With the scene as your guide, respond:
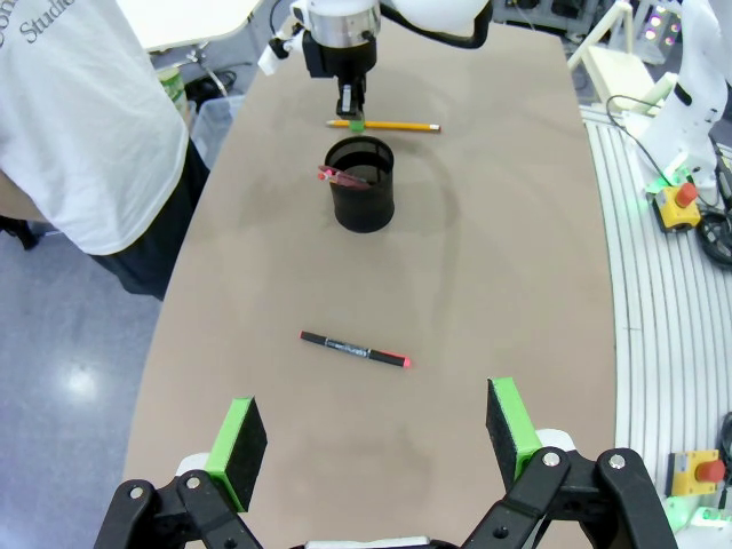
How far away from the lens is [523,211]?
553 millimetres

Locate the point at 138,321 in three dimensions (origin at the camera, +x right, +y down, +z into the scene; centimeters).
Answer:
(-94.0, 15.4, 153.9)

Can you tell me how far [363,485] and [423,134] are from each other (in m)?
0.503

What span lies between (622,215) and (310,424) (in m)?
0.674

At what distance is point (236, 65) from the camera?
6.792 ft

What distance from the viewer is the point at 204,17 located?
821 millimetres

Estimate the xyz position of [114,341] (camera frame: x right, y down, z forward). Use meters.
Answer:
(-1.054, 0.237, 1.513)

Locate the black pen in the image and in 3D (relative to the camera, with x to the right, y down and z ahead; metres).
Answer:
(355, 350), at (-0.014, 0.077, 0.480)

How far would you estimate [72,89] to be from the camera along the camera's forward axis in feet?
1.361

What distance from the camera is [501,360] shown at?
18.60 inches

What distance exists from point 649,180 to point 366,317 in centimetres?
69.0

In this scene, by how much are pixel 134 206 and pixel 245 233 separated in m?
0.222

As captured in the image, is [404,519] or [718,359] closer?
[404,519]

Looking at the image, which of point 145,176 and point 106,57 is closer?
point 106,57

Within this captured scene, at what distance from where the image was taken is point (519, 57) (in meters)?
0.689

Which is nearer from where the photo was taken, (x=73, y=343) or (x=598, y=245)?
(x=598, y=245)

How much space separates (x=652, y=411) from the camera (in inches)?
21.62

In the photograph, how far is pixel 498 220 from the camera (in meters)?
0.549
